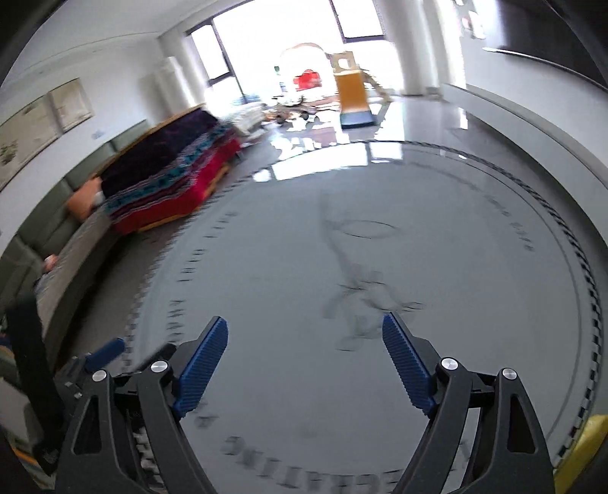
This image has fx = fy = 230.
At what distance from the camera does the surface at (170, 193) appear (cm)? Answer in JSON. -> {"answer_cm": 121.6}
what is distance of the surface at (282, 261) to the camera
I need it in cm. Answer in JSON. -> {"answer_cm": 31.5}
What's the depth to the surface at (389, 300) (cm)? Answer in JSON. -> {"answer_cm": 23.2}
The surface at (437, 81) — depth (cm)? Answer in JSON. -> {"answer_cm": 227.2}
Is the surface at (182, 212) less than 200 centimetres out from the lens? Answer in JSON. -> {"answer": true}
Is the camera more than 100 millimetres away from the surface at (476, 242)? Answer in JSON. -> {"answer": true}
